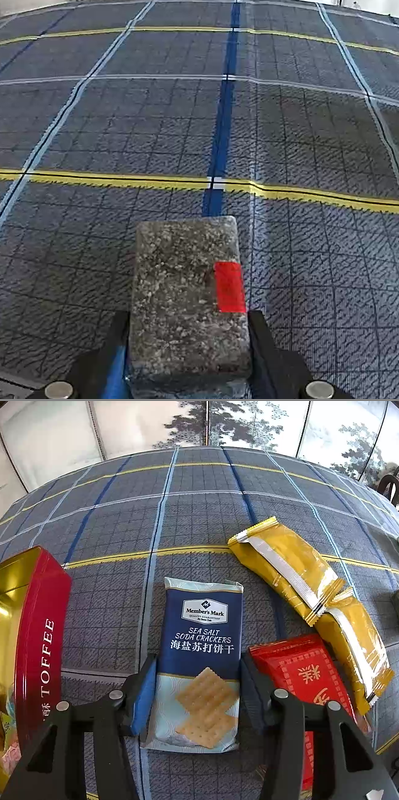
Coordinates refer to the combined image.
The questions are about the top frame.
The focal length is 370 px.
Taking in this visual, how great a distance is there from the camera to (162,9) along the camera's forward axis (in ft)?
1.244

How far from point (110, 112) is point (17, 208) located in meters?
0.089

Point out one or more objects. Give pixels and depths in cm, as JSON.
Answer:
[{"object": "speckled grey block", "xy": [187, 301], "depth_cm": 10.3}]

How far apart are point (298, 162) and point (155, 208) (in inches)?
3.08

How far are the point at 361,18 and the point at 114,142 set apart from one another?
1.173 ft

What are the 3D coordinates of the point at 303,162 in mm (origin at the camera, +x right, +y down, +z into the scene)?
(55, -20, 188)

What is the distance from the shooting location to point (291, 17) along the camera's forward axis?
36.0 cm

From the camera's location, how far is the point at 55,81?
0.262 meters

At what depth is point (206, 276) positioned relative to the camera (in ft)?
0.357

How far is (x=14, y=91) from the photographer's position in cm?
25.8

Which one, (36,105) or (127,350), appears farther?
(36,105)

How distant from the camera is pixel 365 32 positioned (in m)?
0.341

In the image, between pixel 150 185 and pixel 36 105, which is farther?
pixel 36 105

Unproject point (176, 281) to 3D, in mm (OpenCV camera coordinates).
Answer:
(-7, 25, 108)

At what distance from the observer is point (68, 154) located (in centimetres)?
19.6

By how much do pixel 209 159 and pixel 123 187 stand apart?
0.151 feet

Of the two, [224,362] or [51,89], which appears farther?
[51,89]

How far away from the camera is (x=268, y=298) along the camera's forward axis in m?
0.133
